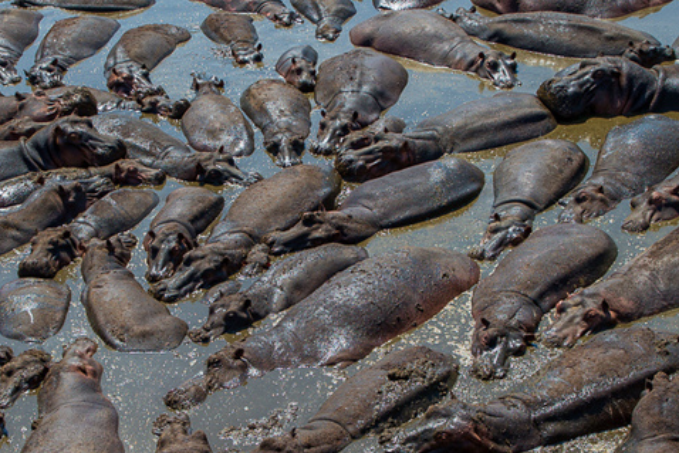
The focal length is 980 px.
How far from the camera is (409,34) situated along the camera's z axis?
11.2 m

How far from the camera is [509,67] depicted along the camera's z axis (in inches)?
412

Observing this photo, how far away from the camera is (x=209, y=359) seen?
662 centimetres

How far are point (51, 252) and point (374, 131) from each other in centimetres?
308

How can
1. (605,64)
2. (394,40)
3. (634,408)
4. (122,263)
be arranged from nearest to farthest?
(634,408) < (122,263) < (605,64) < (394,40)

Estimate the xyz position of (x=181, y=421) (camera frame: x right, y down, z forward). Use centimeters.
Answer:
(-100, 122, 609)

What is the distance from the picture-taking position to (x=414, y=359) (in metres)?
6.37

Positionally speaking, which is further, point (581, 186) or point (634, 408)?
point (581, 186)

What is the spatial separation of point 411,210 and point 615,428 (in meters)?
2.90

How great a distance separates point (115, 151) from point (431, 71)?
355 cm

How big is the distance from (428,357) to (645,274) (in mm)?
1791

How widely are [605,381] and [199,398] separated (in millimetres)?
2586

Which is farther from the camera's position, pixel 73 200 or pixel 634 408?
pixel 73 200

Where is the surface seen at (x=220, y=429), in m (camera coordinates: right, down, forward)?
(-0.76, 1.29, 6.16)

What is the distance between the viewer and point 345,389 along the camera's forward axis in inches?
245

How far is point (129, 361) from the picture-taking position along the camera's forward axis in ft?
22.3

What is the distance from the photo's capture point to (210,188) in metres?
8.84

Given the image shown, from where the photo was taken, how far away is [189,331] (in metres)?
7.09

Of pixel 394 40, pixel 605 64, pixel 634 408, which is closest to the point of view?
pixel 634 408

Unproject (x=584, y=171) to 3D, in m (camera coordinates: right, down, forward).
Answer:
(2.16, -0.48, 8.80)

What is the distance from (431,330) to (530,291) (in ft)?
2.47

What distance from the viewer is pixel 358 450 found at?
587cm

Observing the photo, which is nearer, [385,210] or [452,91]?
[385,210]
